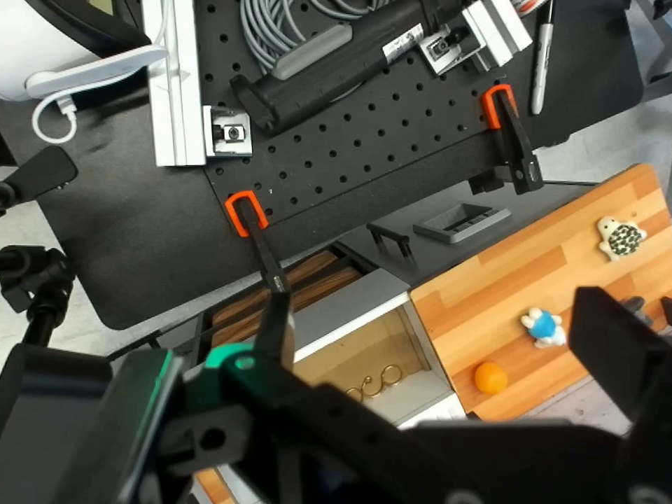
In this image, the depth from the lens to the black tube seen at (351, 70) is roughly 44 centimetres.
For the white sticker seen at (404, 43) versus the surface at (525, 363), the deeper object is the surface at (525, 363).
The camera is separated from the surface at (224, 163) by 47 centimetres.
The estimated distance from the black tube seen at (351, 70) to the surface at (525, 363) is 53 centimetres.
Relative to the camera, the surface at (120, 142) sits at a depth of 45 centimetres.
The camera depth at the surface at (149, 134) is 46 centimetres.
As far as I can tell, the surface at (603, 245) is 74 centimetres from the camera.
